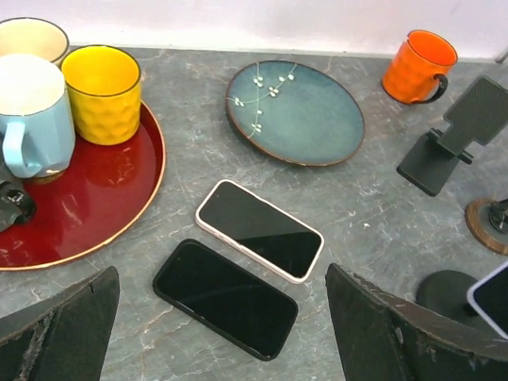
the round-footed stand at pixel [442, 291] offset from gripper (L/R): 0.264 m right
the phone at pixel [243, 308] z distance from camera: 0.391 m
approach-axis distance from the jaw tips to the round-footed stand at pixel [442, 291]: 0.143 m
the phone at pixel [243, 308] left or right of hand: right
